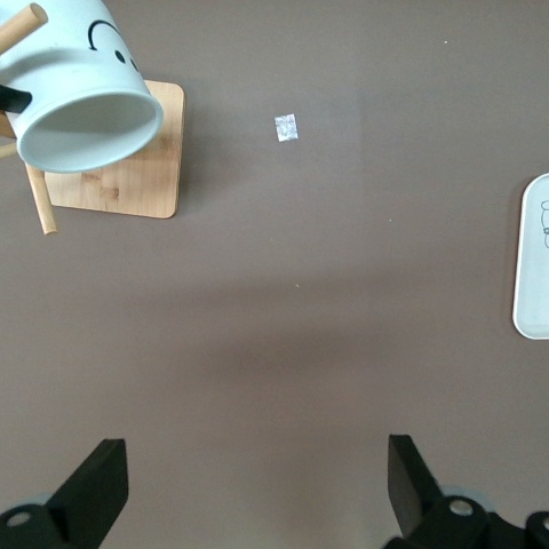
end effector to the cup at (x=79, y=86) axial = 10.7 centimeters
gripper-frame vertical shift to the cup at (x=79, y=86) = up 16.6 centimeters
the cup at (x=79, y=86) left-right relation to gripper = left
